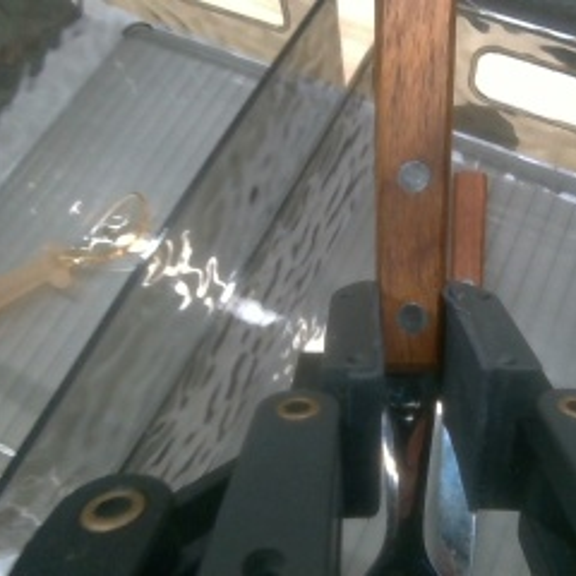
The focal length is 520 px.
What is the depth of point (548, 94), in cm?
23.1
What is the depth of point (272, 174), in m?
0.241
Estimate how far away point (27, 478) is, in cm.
16.3
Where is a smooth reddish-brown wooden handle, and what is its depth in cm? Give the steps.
Position in the image: (416, 27)
Endpoints: (376, 184), (446, 186)
Span in the image = √((446 - 376)² + (186 - 184)²) = 70 px
Physical span ≈ 1.1 cm
Distance from the camera = focal length × physical span / span in the image = 520 × 1.1 / 70 = 8.2 cm
